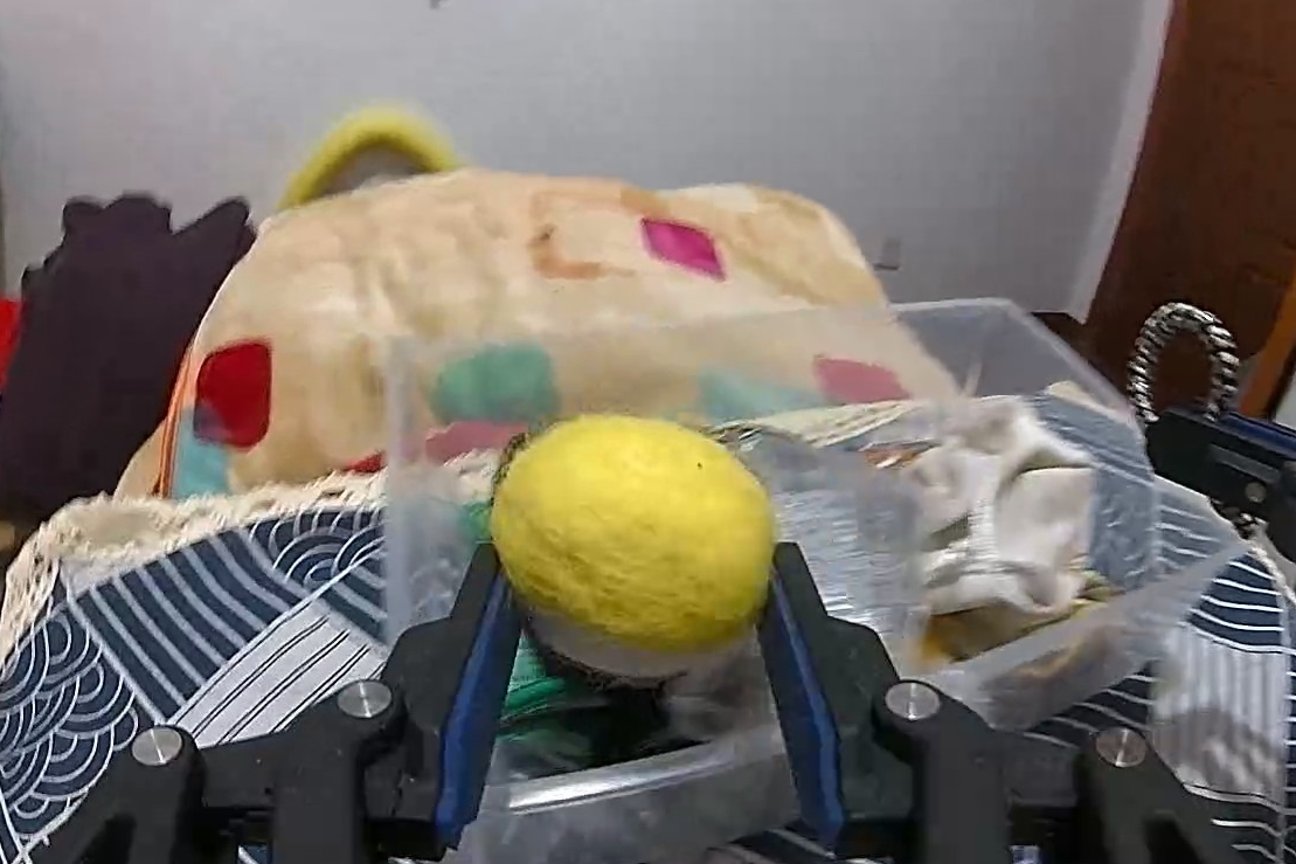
From this photo, how wide is the yellow felt ball (millimetres)? Number only.
42
